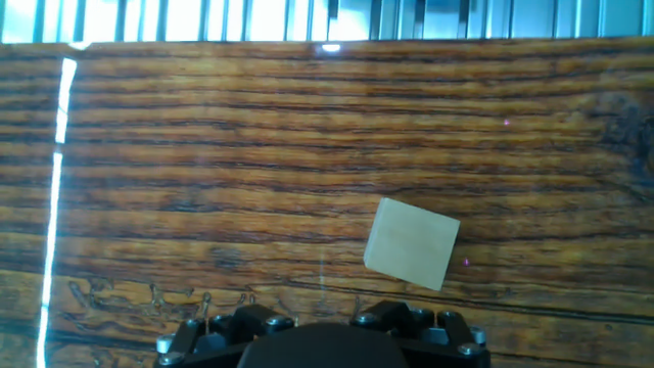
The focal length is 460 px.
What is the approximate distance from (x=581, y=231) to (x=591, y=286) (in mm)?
50

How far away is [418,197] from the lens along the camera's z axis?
0.423 m

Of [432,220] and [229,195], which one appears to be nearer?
[432,220]

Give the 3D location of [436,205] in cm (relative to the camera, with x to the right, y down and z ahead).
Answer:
(9.8, 2.4, 42.3)

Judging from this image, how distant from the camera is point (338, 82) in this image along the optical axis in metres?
0.429

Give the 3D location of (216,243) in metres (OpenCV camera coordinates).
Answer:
(-0.107, 0.060, 0.432)

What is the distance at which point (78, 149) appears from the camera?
1.440 feet

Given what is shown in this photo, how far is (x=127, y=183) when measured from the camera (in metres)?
0.436

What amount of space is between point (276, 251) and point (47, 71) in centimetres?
27.8

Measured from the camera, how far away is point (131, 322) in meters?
0.435

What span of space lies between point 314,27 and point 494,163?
20.8 cm

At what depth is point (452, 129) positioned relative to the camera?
1.388 feet

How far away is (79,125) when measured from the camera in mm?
439

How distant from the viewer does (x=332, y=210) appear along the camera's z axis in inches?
16.81

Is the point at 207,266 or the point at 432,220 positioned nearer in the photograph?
the point at 432,220

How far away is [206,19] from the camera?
43.8cm

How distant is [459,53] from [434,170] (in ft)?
0.358

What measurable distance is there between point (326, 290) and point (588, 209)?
0.247 m

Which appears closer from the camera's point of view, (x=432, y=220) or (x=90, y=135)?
(x=432, y=220)

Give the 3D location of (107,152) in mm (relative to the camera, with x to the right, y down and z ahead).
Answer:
(-210, -25, 438)

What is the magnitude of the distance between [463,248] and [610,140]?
16.3 centimetres
